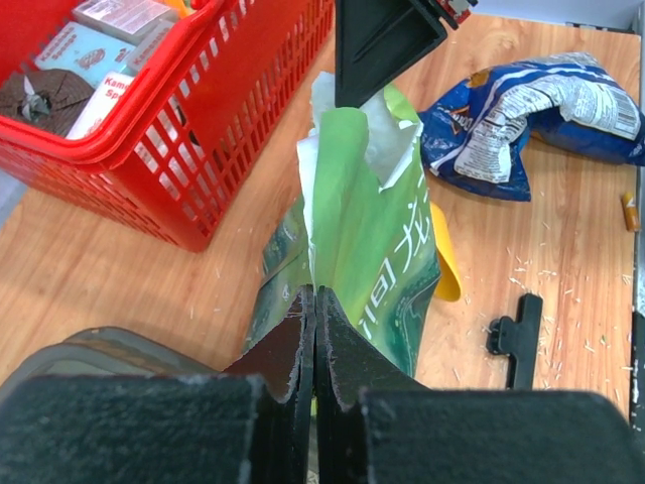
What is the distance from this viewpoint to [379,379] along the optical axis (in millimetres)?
77

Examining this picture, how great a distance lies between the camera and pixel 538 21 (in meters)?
0.609

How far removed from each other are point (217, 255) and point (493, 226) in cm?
30.6

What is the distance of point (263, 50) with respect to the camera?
0.431 meters

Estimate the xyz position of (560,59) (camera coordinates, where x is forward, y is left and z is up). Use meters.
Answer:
(0.495, -0.271, 0.207)

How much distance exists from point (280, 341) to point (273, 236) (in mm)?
341

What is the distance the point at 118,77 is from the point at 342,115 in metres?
0.314

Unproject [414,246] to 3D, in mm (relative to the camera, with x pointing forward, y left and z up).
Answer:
(265, -56, -3)

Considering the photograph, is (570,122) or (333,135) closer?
(333,135)

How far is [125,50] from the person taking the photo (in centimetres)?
48.0

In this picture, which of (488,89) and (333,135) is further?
(488,89)

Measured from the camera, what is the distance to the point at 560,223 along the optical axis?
1.547 feet

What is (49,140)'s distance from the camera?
10.21 inches

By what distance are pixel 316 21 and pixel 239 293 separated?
349 millimetres

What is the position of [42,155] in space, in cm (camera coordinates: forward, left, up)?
(27.3, 17.7, 5.5)

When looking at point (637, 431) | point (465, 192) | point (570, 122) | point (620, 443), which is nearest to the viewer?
point (620, 443)

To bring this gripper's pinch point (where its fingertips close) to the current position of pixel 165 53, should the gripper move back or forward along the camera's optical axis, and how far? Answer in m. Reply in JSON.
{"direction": "forward", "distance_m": 0.131}

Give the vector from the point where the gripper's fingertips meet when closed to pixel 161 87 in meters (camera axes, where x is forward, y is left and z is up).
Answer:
(0.138, 0.104, 0.121)

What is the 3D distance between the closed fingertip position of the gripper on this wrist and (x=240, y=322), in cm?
32.0

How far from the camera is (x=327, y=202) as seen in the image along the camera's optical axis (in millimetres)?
167

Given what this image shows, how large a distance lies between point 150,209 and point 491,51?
1.609 ft

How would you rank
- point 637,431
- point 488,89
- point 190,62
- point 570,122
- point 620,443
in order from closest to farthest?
1. point 620,443
2. point 190,62
3. point 637,431
4. point 570,122
5. point 488,89

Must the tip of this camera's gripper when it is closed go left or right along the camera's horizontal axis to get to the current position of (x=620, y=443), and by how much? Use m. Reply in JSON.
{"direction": "right", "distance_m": 0.024}

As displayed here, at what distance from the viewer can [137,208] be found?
14.49 inches

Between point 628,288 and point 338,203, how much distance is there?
407 mm

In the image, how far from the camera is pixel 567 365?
1.340 ft

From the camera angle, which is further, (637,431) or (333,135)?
(637,431)
